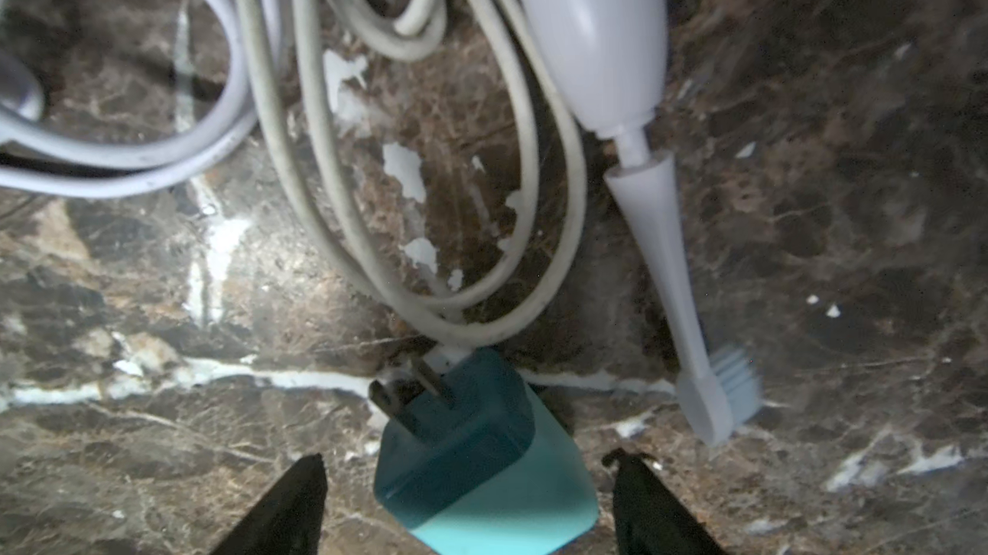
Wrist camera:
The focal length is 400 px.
What's the gripper-frame vertical offset between the gripper's line and the teal adapter at 480,474, in mm?
Up by 4 mm.
For this image, determine the depth of the teal adapter at 480,474. In mm, please.
91 mm.
teleop check: sideways distance from claw to the teal adapter at 480,474, in mm?
Right by 3 mm.
